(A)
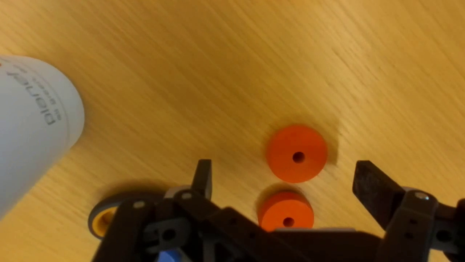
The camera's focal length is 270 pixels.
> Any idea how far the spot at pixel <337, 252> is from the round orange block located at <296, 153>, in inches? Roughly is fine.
3 inches.
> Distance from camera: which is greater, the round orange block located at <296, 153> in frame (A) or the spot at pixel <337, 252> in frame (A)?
The round orange block located at <296, 153> in frame (A).
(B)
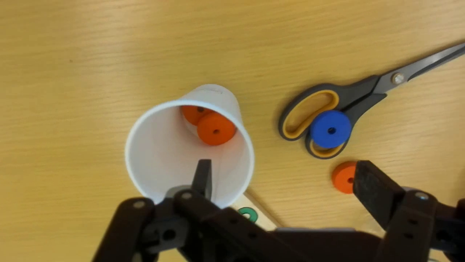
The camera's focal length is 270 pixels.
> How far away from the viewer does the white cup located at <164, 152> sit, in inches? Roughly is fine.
8 inches.
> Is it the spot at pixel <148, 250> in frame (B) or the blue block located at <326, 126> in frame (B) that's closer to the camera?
The spot at pixel <148, 250> in frame (B).
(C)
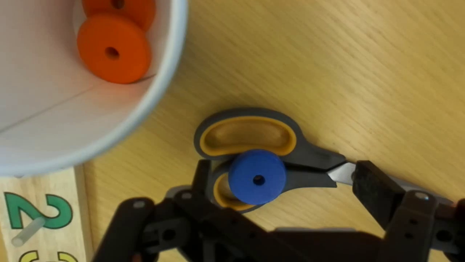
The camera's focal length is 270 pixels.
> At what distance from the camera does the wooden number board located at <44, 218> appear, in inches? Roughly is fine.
7 inches.
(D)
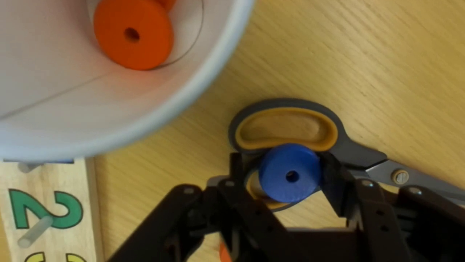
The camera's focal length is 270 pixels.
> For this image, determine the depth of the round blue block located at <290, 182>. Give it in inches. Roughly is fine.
6 inches.
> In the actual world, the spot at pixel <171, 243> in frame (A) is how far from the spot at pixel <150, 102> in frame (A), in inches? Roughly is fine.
3 inches.
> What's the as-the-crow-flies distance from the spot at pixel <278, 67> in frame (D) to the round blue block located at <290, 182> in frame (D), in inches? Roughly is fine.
3 inches.
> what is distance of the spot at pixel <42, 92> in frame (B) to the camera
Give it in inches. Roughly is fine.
11 inches.
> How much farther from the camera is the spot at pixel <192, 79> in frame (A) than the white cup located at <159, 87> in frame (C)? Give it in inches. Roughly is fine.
3 inches.
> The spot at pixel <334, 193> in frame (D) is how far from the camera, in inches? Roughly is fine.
6 inches.
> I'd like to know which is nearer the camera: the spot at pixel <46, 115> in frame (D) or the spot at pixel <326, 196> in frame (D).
The spot at pixel <46, 115> in frame (D).
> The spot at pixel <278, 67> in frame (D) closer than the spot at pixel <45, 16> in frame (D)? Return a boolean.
False
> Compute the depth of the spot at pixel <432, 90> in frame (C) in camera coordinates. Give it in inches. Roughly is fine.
7 inches.
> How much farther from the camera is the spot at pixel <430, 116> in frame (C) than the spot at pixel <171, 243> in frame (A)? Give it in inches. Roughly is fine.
3 inches.
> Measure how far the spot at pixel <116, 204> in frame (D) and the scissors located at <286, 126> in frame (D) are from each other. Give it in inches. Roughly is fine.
5 inches.
